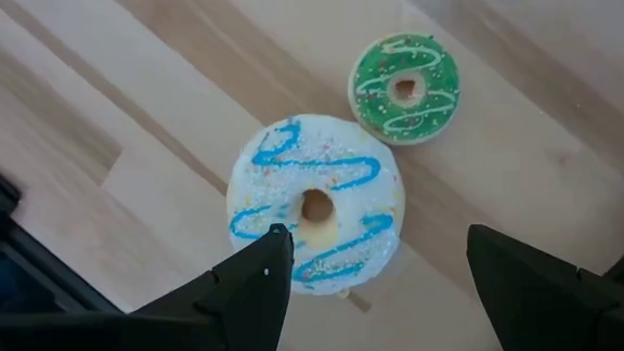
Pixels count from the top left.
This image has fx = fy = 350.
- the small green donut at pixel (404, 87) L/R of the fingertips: Right
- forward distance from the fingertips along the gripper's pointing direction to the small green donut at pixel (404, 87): 58 mm
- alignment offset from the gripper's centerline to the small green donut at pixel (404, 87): Right by 14 mm, up by 39 mm
